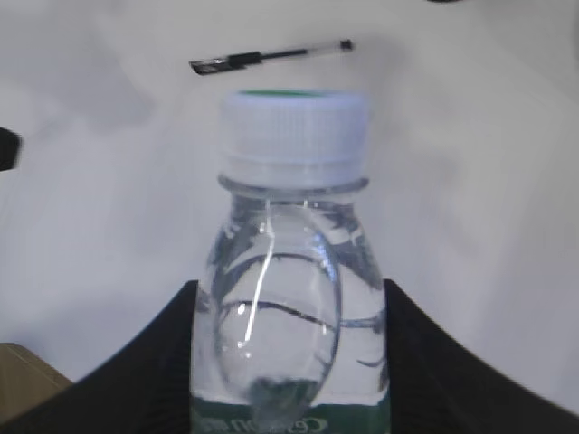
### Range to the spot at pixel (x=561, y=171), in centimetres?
Around 33.7 centimetres

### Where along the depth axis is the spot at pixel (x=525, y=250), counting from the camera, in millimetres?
Around 332 millimetres

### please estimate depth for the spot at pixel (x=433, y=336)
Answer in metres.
Around 0.087 metres

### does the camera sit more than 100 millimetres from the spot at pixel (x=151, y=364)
Nope

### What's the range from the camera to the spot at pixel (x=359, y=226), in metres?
Around 0.362 metres

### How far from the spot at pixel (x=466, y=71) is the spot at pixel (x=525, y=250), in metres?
Around 0.150 metres

